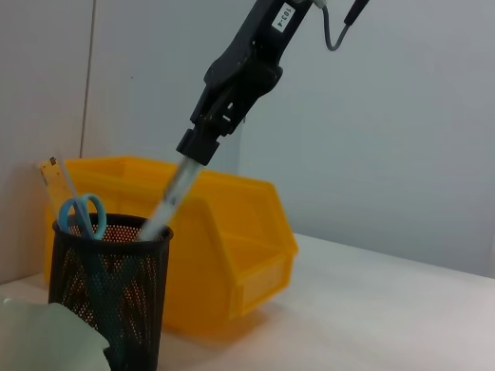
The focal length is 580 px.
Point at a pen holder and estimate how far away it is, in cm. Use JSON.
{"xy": [109, 281], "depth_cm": 36.4}
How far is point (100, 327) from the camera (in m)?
0.37
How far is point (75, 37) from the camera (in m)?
0.58
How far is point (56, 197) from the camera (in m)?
0.53
